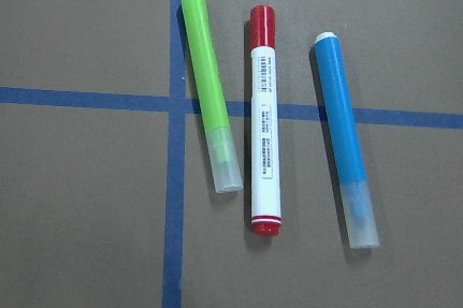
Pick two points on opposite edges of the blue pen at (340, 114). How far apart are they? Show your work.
Actual size ≈ 13.1 cm
Edges: (326, 32), (365, 247)
Size in the image = √((365 - 326)² + (247 - 32)²) = 219 px
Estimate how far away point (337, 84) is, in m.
0.30
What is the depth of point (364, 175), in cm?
27.8
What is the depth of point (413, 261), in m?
0.27
